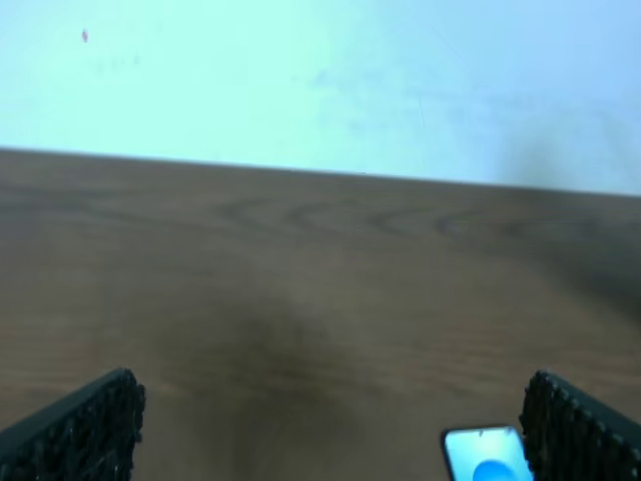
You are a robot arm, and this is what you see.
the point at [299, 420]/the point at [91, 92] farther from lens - The point at [91, 92]
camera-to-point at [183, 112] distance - 22.8 inches
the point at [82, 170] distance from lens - 23.4 inches
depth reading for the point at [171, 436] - 14.6 inches
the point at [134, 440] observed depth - 3.7 inches
